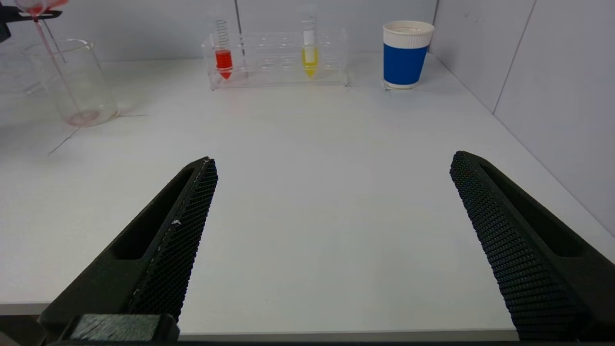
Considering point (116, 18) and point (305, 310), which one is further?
point (116, 18)

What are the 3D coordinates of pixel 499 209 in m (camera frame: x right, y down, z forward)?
(0.057, 0.010, 0.093)

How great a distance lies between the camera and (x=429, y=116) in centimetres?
44.5

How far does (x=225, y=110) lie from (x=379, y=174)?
0.265 metres

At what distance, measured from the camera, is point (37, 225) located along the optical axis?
0.300 metres

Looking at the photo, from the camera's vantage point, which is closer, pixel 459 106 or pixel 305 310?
pixel 305 310

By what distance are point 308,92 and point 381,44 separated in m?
0.252

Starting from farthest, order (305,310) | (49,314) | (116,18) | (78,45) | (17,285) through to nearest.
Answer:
(116,18) → (78,45) → (17,285) → (305,310) → (49,314)

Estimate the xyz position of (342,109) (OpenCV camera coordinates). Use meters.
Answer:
(0.049, -0.101, 0.468)

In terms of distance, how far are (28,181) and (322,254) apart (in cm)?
35.0

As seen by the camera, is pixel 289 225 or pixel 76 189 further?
pixel 76 189

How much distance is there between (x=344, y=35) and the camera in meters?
0.561

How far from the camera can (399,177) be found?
1.124ft

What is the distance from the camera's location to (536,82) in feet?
1.171

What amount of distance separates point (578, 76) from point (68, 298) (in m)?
0.410

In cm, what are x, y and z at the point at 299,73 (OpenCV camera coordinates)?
(-1.8, -17.8, 53.6)

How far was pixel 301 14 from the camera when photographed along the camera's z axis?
2.053ft

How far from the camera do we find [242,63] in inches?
22.79

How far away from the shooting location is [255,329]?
0.216 metres

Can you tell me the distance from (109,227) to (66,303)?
0.884 feet

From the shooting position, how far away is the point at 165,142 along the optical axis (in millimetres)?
410

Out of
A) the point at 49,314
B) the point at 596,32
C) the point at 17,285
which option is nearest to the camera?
the point at 49,314

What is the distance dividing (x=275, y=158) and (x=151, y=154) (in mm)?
159
